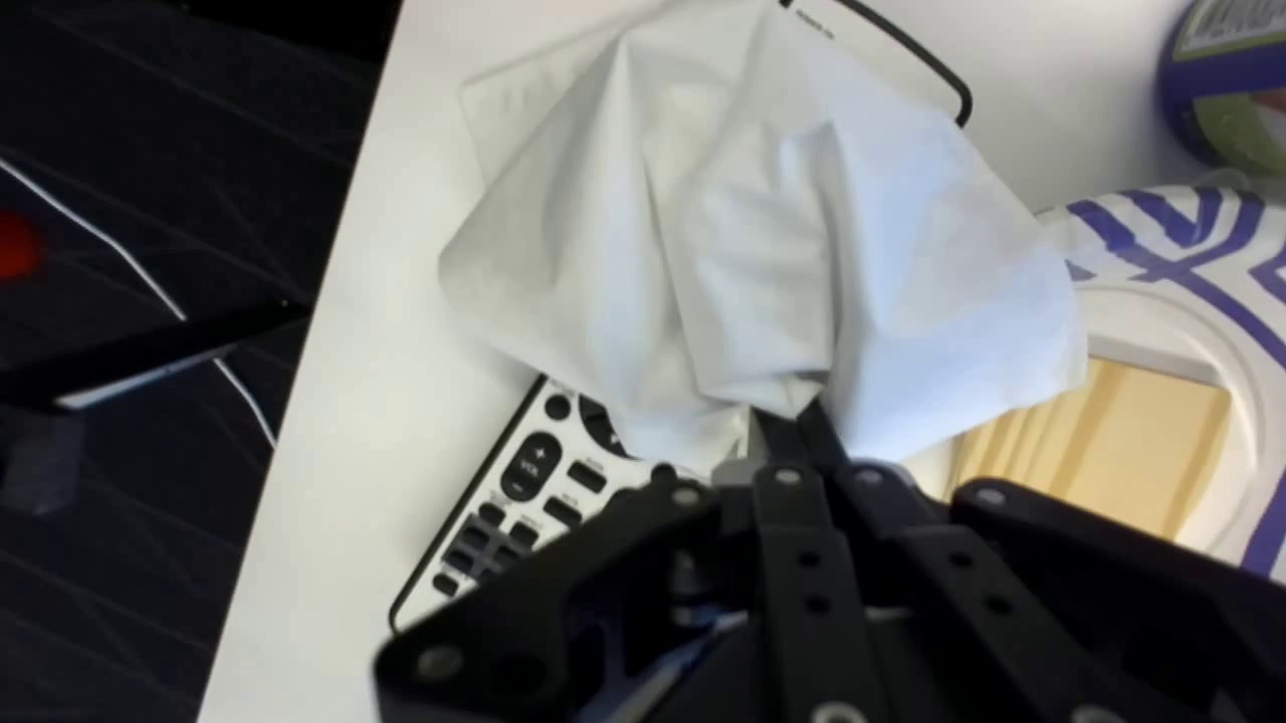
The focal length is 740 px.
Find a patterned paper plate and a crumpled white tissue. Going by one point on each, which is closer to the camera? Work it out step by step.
Patterned paper plate: at (1156, 235), depth ~ 17.4 cm
Crumpled white tissue: at (753, 231), depth ~ 15.2 cm
Comparison: 15.2 < 17.4
Closer to the camera: crumpled white tissue
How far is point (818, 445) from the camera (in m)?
0.142
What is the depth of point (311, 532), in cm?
22.6
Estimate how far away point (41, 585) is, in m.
1.089
